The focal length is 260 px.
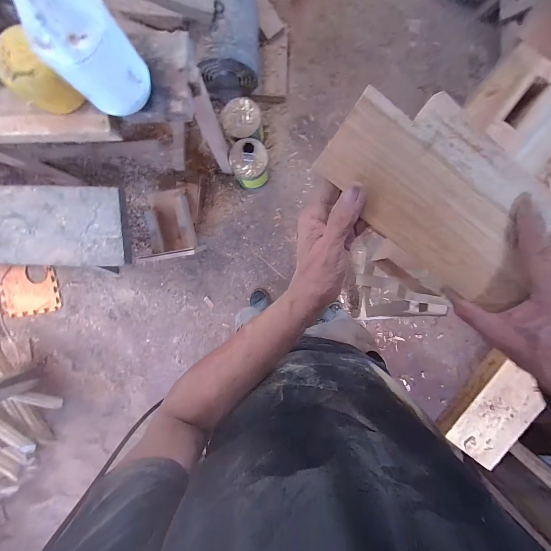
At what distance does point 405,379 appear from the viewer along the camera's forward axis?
129.5 centimetres

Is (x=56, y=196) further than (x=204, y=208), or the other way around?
(x=204, y=208)

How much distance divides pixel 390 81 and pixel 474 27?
372mm

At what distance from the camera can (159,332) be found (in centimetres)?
132.5

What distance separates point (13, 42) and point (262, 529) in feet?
3.12

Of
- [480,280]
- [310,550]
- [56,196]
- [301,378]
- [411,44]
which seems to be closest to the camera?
[310,550]

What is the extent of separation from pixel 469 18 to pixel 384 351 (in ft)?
4.96

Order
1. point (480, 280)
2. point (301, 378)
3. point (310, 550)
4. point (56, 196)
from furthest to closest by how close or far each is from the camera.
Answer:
point (56, 196)
point (301, 378)
point (480, 280)
point (310, 550)

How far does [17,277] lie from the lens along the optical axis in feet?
4.16

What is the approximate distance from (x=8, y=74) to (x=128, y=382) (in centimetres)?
123.6

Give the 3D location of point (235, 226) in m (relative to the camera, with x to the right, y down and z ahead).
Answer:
(-0.193, -0.238, 1.281)

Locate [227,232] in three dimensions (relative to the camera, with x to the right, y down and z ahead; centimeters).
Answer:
(-23.4, -20.8, 129.1)

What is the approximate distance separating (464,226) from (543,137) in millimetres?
281

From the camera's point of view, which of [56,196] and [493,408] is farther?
[56,196]

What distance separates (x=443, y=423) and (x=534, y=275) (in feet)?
1.65

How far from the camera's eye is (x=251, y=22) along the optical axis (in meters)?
0.98

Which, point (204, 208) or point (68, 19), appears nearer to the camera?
point (68, 19)

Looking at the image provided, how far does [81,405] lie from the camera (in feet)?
4.59

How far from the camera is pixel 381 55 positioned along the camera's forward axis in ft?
3.89

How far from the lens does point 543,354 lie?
24.2 centimetres

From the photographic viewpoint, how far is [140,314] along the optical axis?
1.32m

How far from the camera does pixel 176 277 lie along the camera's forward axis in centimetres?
130.8

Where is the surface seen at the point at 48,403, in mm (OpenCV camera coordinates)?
(-1144, 649, 1337)
